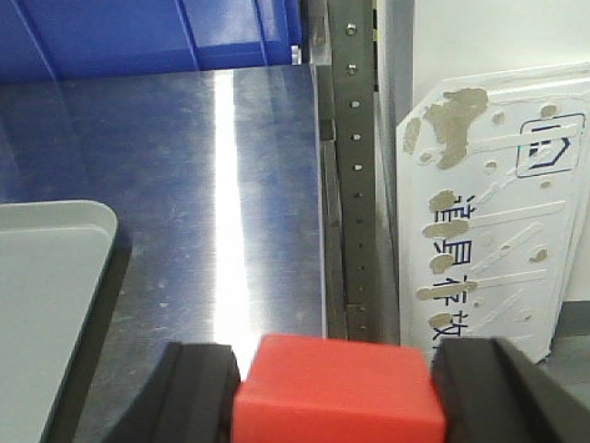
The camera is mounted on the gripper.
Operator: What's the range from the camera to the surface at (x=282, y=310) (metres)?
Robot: 0.358 metres.
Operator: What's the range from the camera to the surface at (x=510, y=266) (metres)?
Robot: 1.005 metres.
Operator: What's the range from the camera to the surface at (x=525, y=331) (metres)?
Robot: 1.110 metres.
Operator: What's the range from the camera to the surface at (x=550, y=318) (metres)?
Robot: 1.098 metres.
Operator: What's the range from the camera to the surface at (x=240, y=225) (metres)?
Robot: 0.415 metres.
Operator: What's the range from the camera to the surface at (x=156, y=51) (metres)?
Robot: 0.588 metres.
